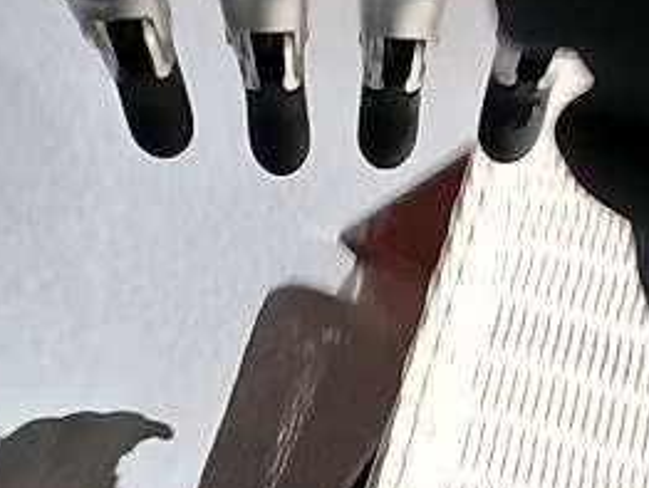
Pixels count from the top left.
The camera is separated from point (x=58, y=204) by 0.552 meters.
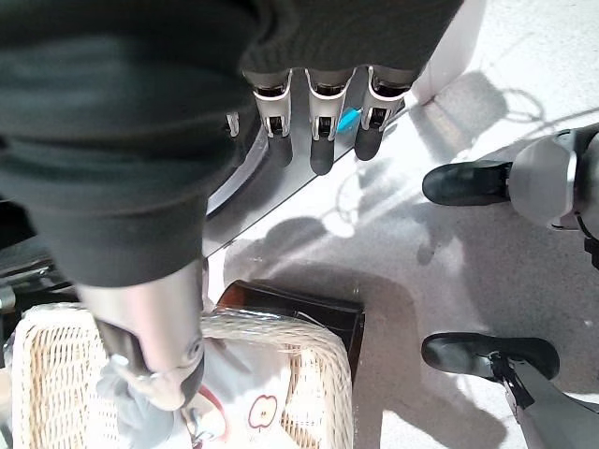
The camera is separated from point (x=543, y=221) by 0.288 meters.
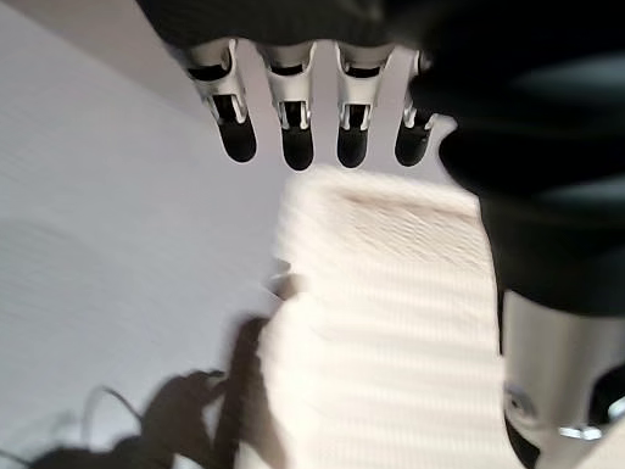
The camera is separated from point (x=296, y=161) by 0.199 meters.
